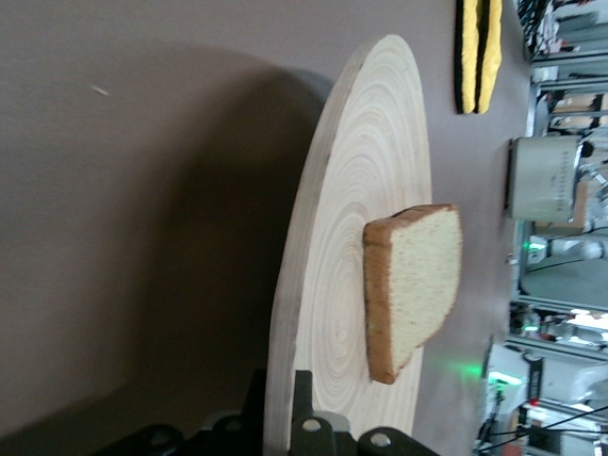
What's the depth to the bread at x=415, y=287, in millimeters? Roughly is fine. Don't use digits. two hundred ninety-three millimetres
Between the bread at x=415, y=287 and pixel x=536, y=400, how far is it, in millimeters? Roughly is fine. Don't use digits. one thousand eighty-five millimetres
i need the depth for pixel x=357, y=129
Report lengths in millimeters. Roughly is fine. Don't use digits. two hundred sixteen millimetres
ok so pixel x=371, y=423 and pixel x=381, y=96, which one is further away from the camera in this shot pixel x=371, y=423
